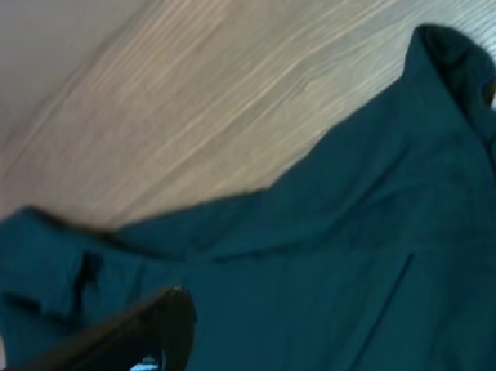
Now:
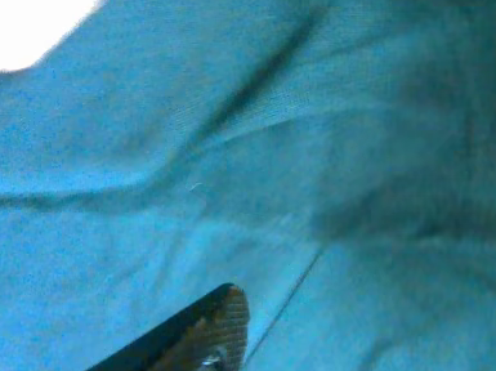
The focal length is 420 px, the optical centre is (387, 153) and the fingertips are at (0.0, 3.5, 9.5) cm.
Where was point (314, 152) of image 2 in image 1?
[404, 211]
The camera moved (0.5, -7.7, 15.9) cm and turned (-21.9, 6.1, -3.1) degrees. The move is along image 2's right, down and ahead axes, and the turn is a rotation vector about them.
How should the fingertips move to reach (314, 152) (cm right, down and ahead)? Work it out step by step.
Match in image 1: (404, 211)
Lens distortion: small
With the camera's turn undone = (404, 211) rotated by (21.9, -6.1, 3.1) degrees = (360, 47)
Shift in y = 47 - 152 = -105 px
Pixels from centre = 47 - 153 = -106 px
Depth = (focal length * move down - pixels from centre * move ahead) / shift = (420 * (-7.7) - (-106) * 15.9) / (-105) = (-3234 - (-1685.4)) / (-105) = -1548.6 / (-105) = 14.7 cm
Right of the camera = (x - centre x) * depth / focal length = (314 - 387) * 14.7 / 420 = -2.6 cm
Down from the camera = (y - centre y) * depth / focal length = (152 - 153) * 14.7 / 420 = 0.0 cm
From the fingertips = (right, down, depth) - fingertips = (-2.6, 0.0, 14.7) - (0.0, 3.5, 9.5) = (-2.6, -3.5, 5.2) cm
Between the fingers? no
